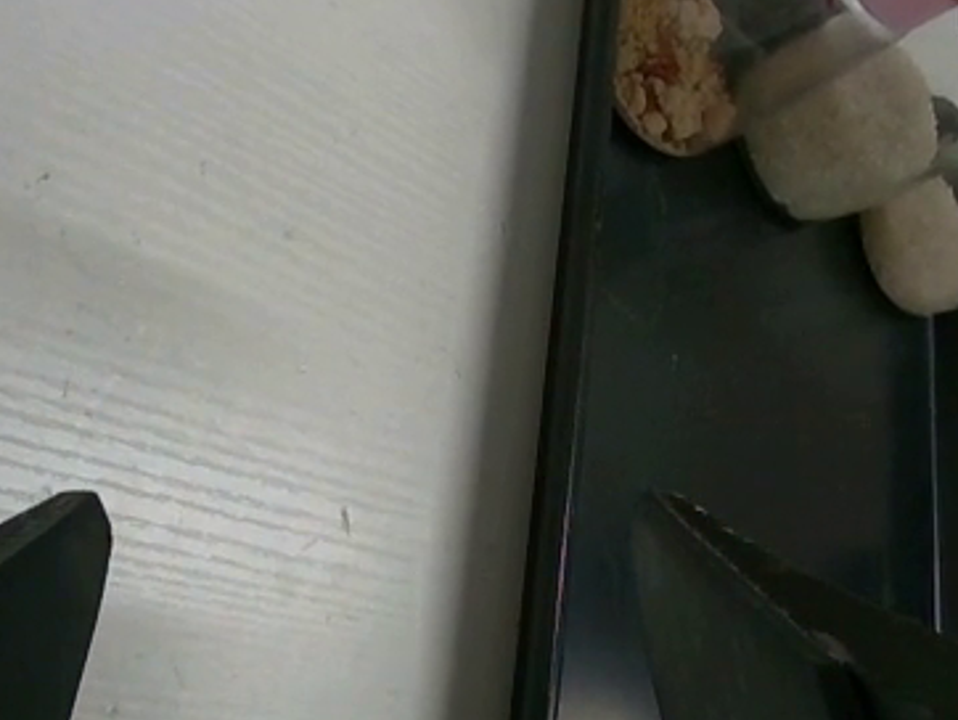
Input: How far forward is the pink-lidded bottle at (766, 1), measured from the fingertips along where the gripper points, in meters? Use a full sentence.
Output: The pink-lidded bottle at (766, 1) lies ahead of the gripper tips, along the gripper axis, by 0.176m.
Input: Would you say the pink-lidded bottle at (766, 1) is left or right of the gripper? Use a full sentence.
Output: With the gripper as reference, the pink-lidded bottle at (766, 1) sits to the right.
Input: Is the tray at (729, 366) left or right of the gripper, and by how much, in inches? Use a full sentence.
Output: Lining my fingers up with the tray at (729, 366) takes a sideways move of 4.3in to the right.
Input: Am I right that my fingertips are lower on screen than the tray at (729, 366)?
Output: Yes.
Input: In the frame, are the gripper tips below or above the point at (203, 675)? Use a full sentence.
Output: In the frame, the gripper tips are above the point at (203, 675).
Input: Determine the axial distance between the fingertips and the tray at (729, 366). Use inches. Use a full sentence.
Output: The forward offset of the tray at (729, 366) from the gripper's fingertips along the gripper's pointing direction is 5.3in.
